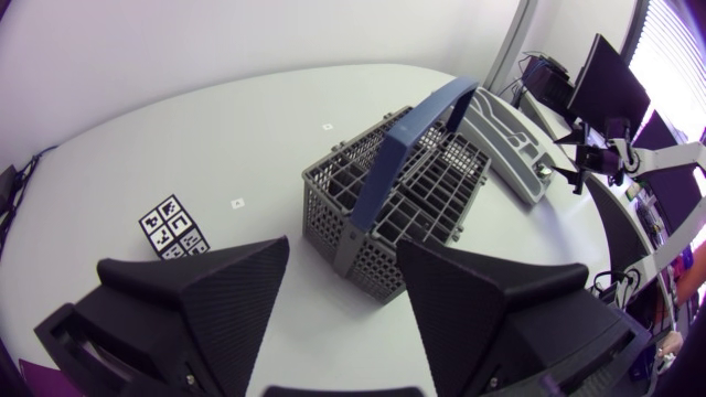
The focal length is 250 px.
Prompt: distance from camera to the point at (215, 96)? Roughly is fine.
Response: Approximately 0.50 meters

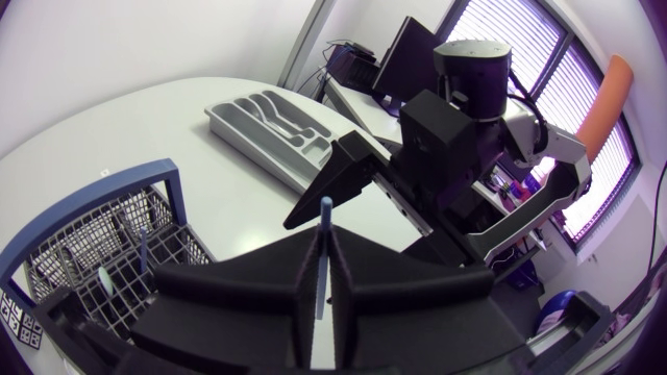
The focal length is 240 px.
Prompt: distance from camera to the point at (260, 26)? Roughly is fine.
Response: Approximately 0.86 meters

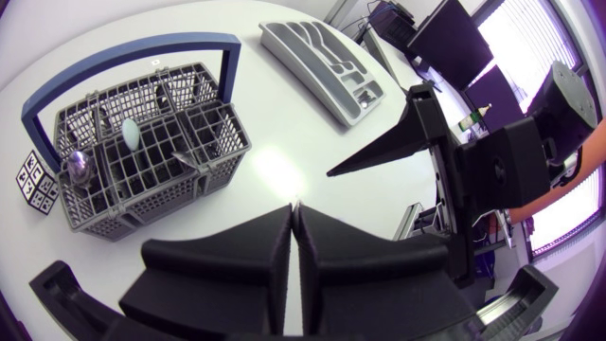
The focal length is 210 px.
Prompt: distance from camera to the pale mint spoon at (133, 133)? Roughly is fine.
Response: Approximately 0.15 meters

